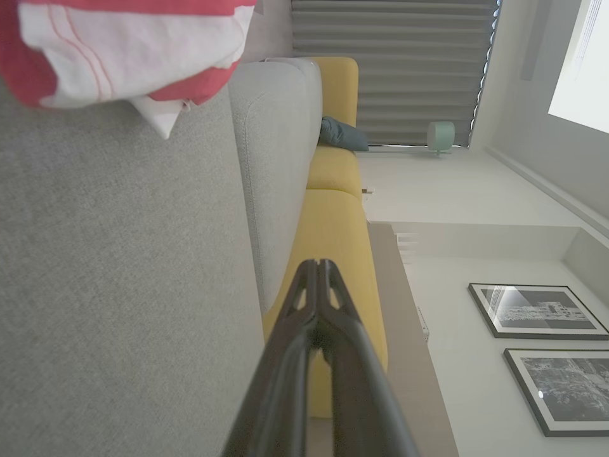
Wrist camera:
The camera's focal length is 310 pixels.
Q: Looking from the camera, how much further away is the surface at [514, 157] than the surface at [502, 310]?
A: 1.52 m
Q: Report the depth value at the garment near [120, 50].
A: 0.11 m
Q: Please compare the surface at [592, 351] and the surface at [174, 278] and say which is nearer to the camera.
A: the surface at [174, 278]
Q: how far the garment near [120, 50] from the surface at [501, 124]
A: 4.26 m
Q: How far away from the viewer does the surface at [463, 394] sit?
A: 1.29 m
